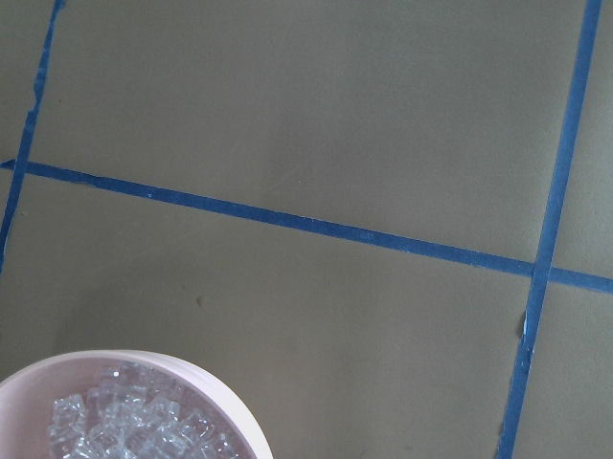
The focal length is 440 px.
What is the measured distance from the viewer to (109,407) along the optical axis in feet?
0.964

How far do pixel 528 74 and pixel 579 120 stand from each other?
48mm

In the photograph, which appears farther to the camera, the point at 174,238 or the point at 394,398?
the point at 174,238

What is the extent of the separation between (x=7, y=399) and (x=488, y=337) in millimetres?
306

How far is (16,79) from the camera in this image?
0.361m

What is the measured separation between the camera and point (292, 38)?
0.335m

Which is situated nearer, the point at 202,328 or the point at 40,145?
the point at 202,328

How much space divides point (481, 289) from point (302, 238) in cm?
13.1

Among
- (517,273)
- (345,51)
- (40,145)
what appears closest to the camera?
(517,273)

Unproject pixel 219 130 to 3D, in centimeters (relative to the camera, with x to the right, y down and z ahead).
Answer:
(-6.7, -7.5, 33.8)

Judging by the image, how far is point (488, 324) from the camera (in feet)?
1.009

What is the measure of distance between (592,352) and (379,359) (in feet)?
0.469

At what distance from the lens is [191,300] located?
1.095ft

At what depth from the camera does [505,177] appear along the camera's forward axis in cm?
31.1

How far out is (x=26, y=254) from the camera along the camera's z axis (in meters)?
0.352

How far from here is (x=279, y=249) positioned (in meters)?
0.328

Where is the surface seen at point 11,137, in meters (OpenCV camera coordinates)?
(-0.240, -0.074, 0.359)

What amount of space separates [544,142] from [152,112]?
290 mm

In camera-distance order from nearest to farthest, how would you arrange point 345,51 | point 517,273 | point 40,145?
point 517,273 < point 345,51 < point 40,145

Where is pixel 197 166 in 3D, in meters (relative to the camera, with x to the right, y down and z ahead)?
(-0.084, -0.047, 0.338)

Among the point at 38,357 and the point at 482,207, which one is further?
the point at 38,357

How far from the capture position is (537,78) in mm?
311

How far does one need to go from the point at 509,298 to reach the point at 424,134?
130 millimetres
